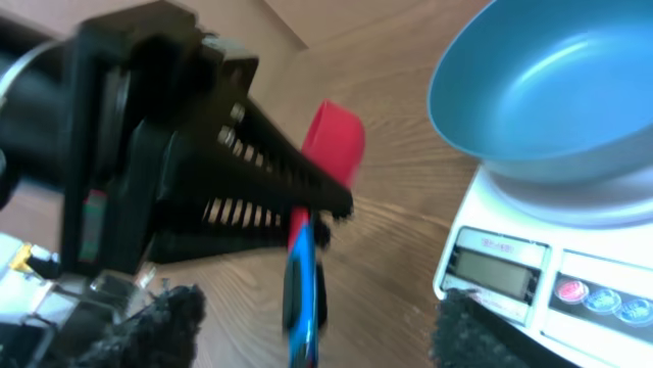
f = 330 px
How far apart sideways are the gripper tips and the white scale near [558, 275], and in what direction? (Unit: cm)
Should be 14.7 centimetres to the right.
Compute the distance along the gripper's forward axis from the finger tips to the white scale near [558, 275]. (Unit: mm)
The white scale near [558, 275]: 92 millimetres.
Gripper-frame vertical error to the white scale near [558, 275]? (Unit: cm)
It's 6.7 centimetres down in the gripper's frame.
